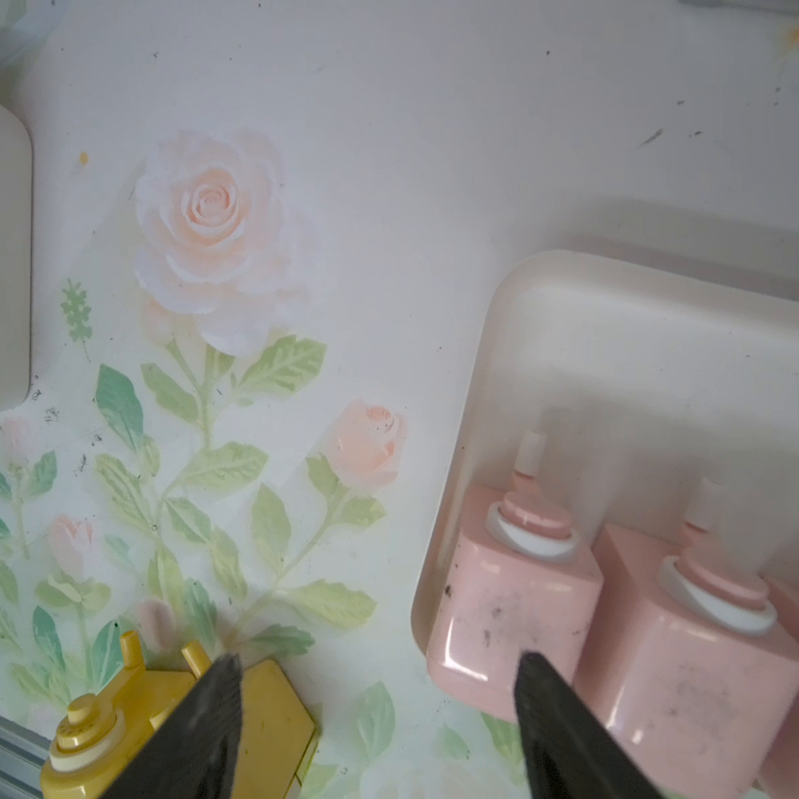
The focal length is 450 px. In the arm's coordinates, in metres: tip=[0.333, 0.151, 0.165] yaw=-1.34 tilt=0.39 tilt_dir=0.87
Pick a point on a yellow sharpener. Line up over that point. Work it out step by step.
Yellow sharpener: pixel (108, 725)
Where the gripper would land: (441, 492)
Error right in the picture ≈ -0.176 m
Error up in the picture ≈ -0.130 m
Picture right, in the arm's axes = (cos(yaw), sin(yaw)) = (cos(-1.34), sin(-1.34)) = (0.229, -0.973)
Picture up, in the arm's axes = (-sin(yaw), cos(yaw)) = (0.973, 0.229)
Move = error right × picture right + error up × picture up = -0.176 × (0.229, -0.973) + (-0.130) × (0.973, 0.229) = (-0.167, 0.141) m
New position = tip + move = (0.333, 0.151) + (-0.167, 0.141) = (0.166, 0.292) m
Length of the move = √((-0.167)² + 0.141²) = 0.219 m
Lined up already (within 0.02 m)? 0.219 ≥ 0.02, so no
